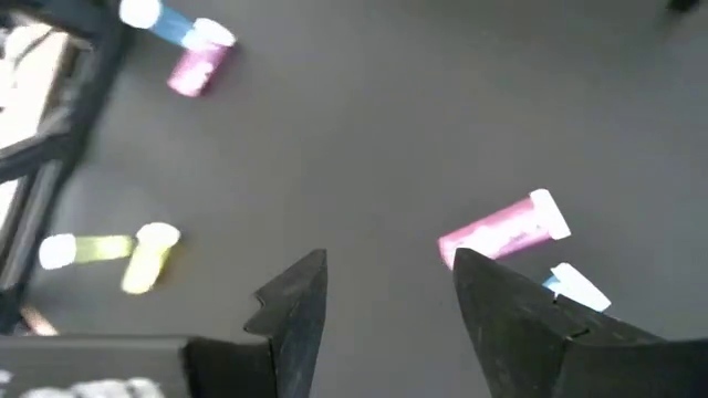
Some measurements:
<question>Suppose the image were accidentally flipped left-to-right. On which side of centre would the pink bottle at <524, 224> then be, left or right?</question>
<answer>left</answer>
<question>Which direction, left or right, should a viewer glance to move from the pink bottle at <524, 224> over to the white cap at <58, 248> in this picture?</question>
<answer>left</answer>
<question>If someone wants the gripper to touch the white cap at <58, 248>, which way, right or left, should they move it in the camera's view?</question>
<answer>left</answer>
